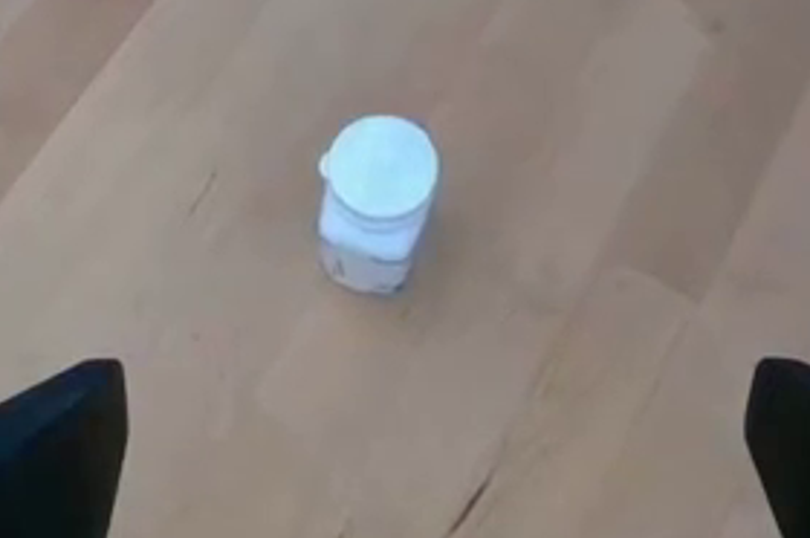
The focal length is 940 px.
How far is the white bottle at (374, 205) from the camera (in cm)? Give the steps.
True size ≈ 3.8 cm
Edges: (322, 205), (429, 205)
Size in the image = 429 - 322 = 107 px
Distance from the camera = focal length * true size / size in the image = 940 * 3.8 / 107 = 33.4 cm
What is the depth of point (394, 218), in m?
0.325
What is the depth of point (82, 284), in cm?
40.2
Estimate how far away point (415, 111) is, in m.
0.426
